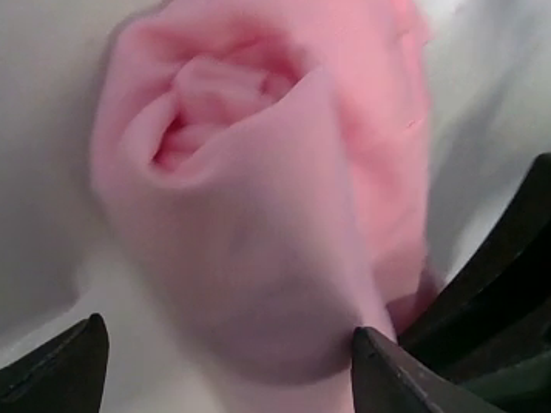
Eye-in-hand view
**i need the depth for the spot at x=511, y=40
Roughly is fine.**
roughly 26 cm

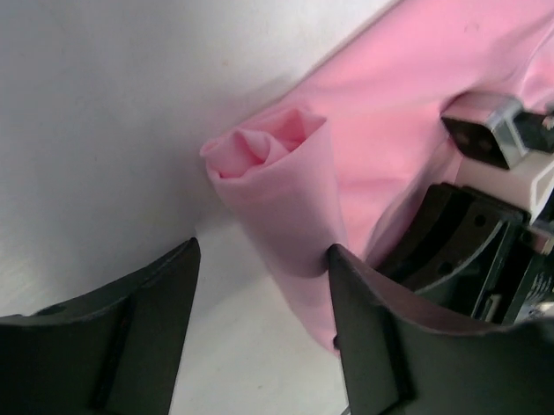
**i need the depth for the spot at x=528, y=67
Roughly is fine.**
roughly 23 cm

